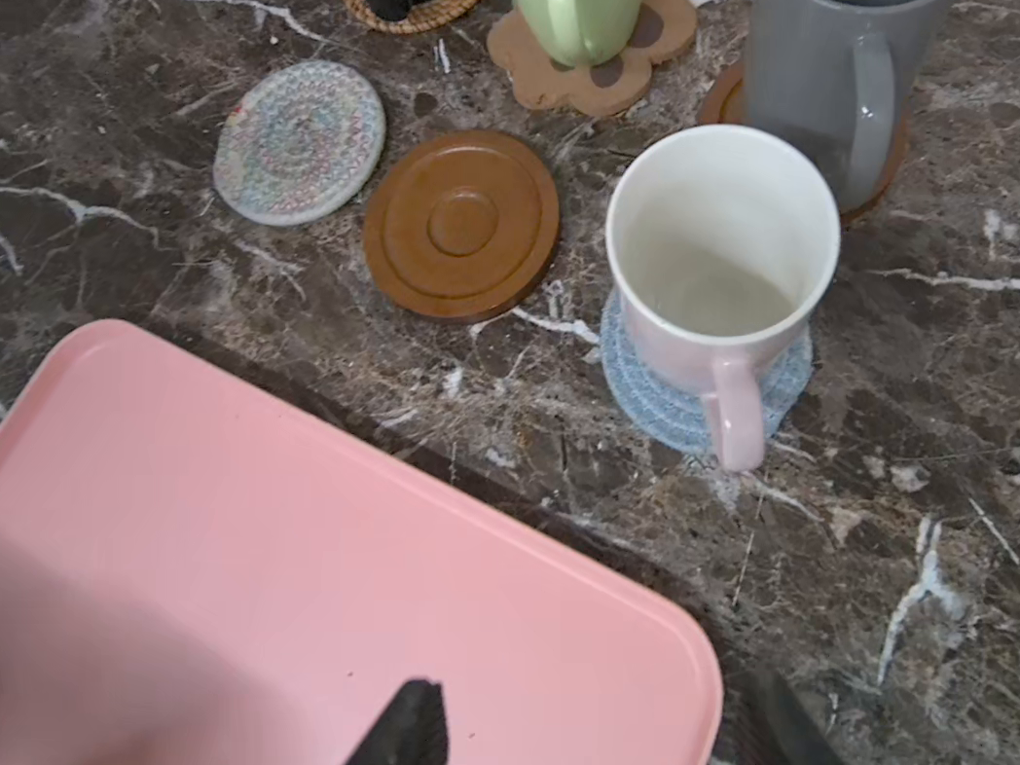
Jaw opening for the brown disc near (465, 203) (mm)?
around 108 mm
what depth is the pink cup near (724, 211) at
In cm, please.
around 27.5 cm
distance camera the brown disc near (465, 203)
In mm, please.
around 366 mm
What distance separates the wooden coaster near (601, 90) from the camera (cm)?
around 38.2 cm
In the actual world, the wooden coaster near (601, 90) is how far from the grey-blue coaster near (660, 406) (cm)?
around 18.1 cm
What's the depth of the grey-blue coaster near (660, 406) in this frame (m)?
around 0.316 m
